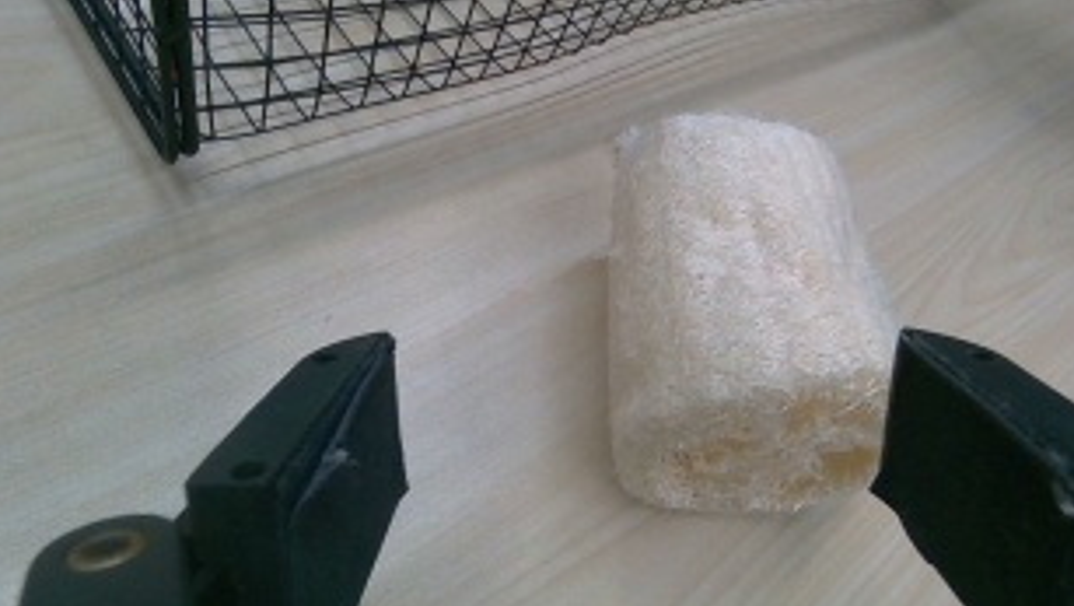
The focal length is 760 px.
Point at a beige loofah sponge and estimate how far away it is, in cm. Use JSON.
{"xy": [753, 320], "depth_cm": 14.4}
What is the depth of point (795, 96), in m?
0.288
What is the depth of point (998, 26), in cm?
38.5
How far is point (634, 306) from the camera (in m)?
0.162
